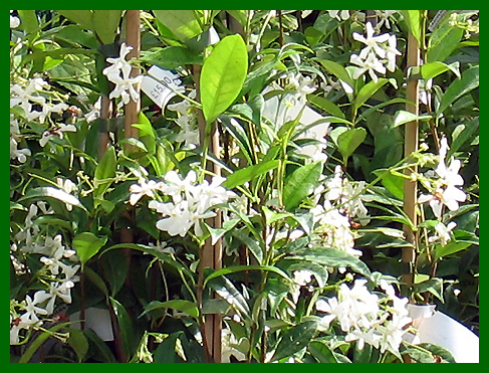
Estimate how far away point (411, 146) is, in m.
1.62
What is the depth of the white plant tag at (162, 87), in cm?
156.9
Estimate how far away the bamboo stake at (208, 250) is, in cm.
151.8
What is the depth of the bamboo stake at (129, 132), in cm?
156.9
